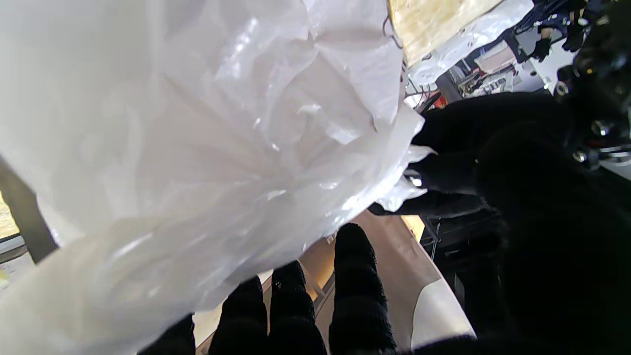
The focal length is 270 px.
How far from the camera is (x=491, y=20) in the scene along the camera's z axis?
666mm

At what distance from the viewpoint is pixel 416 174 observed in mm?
164

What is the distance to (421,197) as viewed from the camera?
185 mm

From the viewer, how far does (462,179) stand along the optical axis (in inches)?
5.93
